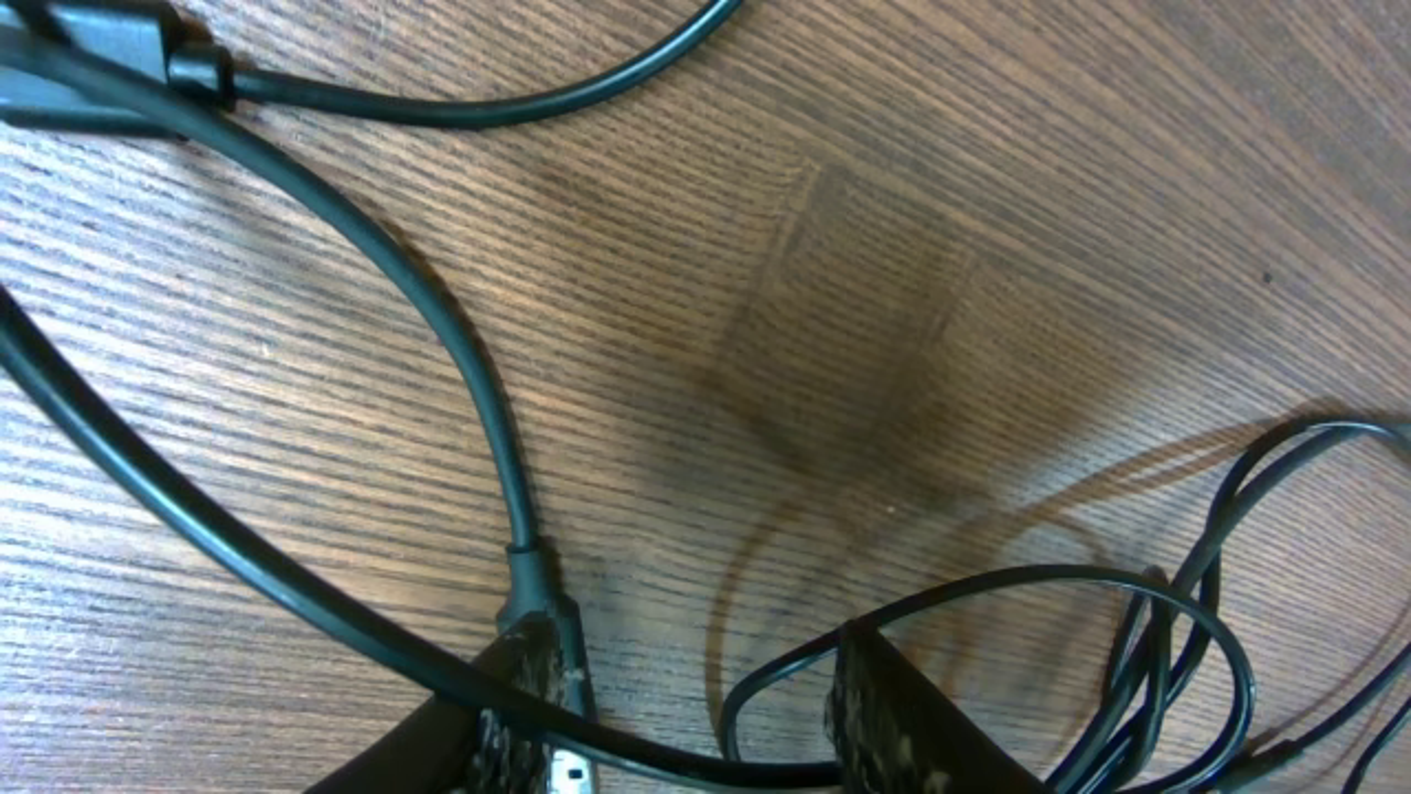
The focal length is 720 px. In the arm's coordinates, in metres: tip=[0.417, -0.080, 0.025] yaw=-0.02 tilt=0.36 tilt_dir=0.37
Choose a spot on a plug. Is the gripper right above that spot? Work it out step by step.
Plug: at (159, 51)
Spot straight below the gripper: (634, 525)
Error right in the image ≈ -0.056 m
Error up in the image ≈ 0.074 m
Image right, in the arm's axes = (cos(yaw), sin(yaw)) = (cos(-0.02), sin(-0.02)) = (1.000, -0.020)
Image up, in the arm's axes = (-sin(yaw), cos(yaw)) = (0.020, 1.000)
Move = error right · image right + error up · image up = -0.056 · (1.000, -0.020) + 0.074 · (0.020, 1.000) = (-0.055, 0.075) m
Target = tip + move = (0.417, -0.080) + (-0.055, 0.075) = (0.362, -0.005) m
Length of the move = √((-0.055)² + 0.075²) = 0.093 m
Lined up (within 0.02 m)? 0.093 ≥ 0.02, so no
